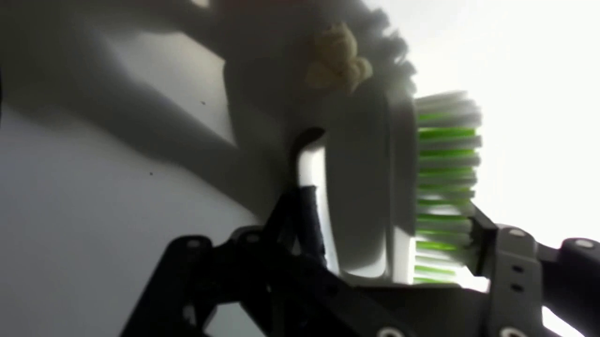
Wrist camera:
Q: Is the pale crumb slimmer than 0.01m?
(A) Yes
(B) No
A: B
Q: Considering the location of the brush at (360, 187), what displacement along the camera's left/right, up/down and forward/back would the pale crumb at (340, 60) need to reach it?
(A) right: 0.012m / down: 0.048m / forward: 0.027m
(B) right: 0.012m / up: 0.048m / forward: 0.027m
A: A
